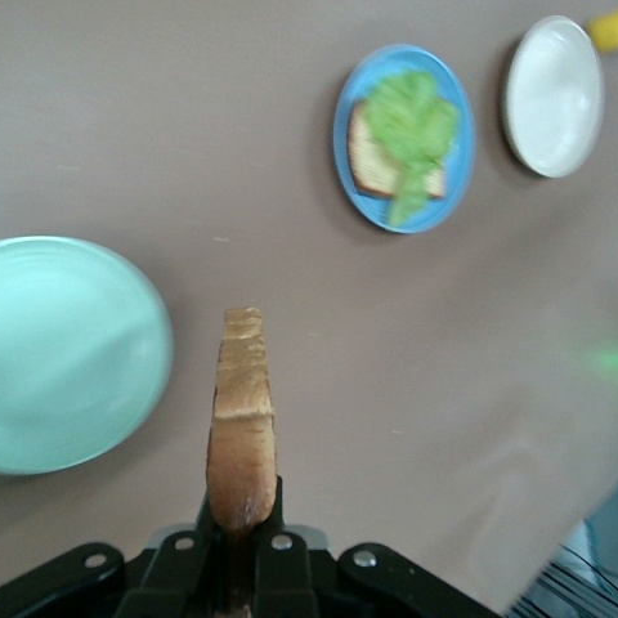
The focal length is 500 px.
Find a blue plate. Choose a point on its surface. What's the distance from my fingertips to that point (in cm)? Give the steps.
Where the fingertips would meet: pixel (244, 503), depth ~ 16.4 cm
Blue plate: pixel (395, 58), depth ~ 54.0 cm
Ahead = object depth - fingertip depth = 54.0 - 16.4 = 37.6 cm
Right of the fingertips ~ 14.1 cm
Down from the fingertips ~ -34.1 cm
Distance = sqrt(ahead**2 + right**2 + down**2) = sqrt(37.6**2 + 14.1**2 + (-34.1)**2) = 52.7 cm
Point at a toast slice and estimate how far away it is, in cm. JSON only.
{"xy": [376, 173], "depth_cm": 54.3}
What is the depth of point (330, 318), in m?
0.576
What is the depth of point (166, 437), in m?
0.502
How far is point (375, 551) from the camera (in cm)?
10.9
